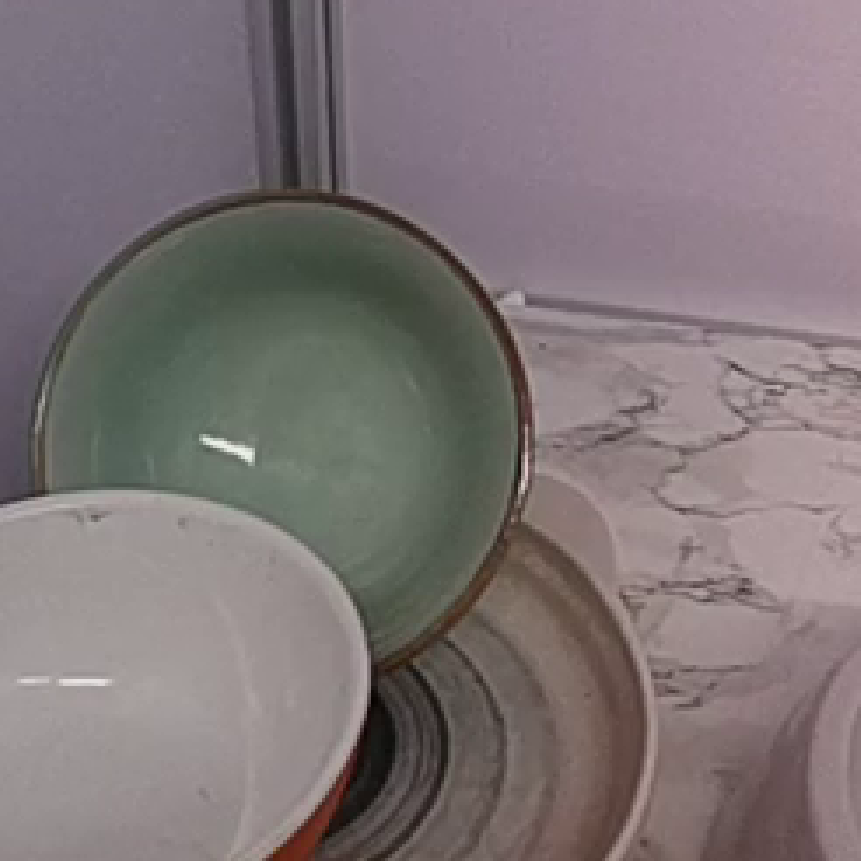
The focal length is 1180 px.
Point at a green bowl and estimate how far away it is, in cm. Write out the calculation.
Position in the image: (288, 355)
Opposite edges: (92, 287), (518, 507)
Apparent span = √((518 − 92)² + (507 − 287)²) = 479 px
True span ≈ 11.7 cm
Distance = focal length × true span / apparent span = 1180 × 11.7 / 479 = 28.8 cm
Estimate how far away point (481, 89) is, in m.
0.48
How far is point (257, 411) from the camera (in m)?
0.30
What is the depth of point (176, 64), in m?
0.42
